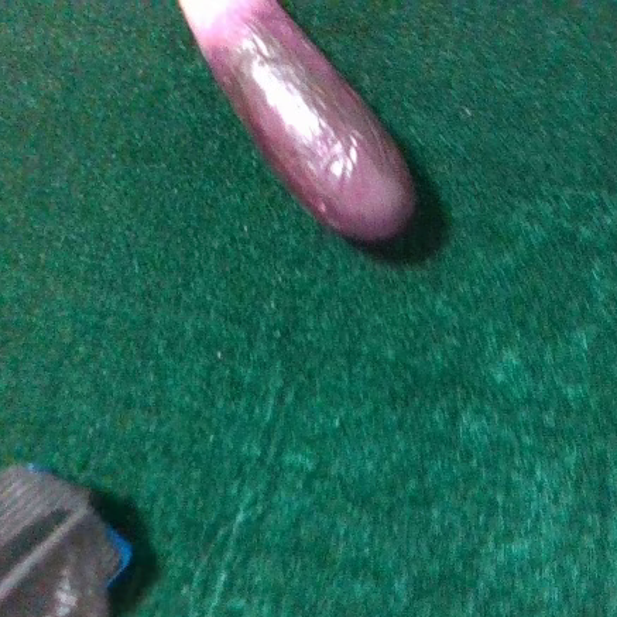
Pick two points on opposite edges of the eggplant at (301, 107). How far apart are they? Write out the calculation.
True span ≈ 4.0 cm
Edges: (256, 141), (342, 77)
Span in the image = √((342 − 256)² + (141 − 77)²) = 107 px
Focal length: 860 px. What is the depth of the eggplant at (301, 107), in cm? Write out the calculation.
Depth = focal length × true span ÷ span in the image = 860 × 4.0 ÷ 107 = 32.1 cm
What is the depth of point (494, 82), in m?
0.359
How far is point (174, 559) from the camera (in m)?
0.334
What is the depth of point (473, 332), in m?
0.345
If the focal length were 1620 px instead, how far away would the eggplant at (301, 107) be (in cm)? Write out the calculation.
Depth = focal length × true span ÷ span in the image = 1620 × 4.0 ÷ 107 = 60.6 cm
